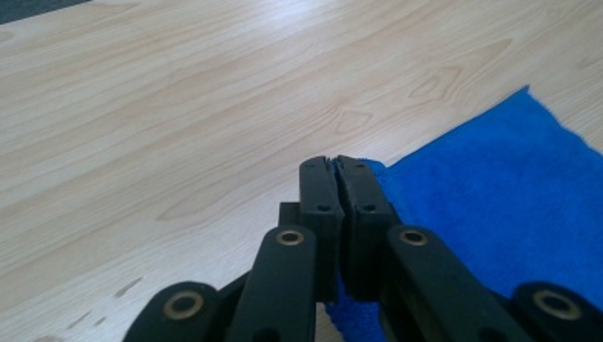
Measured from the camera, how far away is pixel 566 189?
0.24 m

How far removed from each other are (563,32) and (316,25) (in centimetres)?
24.2

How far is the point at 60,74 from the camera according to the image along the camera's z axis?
21.7 cm

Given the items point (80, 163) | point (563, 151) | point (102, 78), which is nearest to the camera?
point (80, 163)

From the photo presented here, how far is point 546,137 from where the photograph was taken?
25.4cm

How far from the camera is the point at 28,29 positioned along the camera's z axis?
8.95 inches

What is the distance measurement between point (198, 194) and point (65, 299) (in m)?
0.08

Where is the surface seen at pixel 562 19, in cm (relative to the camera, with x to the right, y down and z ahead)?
(25.6, -14.9, 32.4)

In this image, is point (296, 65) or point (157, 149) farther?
point (296, 65)

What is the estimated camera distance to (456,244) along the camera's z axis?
0.21 m

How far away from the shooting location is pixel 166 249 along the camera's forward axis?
182 mm

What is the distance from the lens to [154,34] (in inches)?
9.53

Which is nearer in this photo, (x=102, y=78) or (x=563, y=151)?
(x=102, y=78)

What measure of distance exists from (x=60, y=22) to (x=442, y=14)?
0.31 m

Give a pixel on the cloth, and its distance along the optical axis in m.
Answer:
(510, 210), 0.222 m

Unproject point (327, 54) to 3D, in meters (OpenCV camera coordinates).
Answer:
(0.020, -0.091, 0.259)

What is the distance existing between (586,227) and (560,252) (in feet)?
0.10

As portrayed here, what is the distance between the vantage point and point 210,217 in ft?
0.63
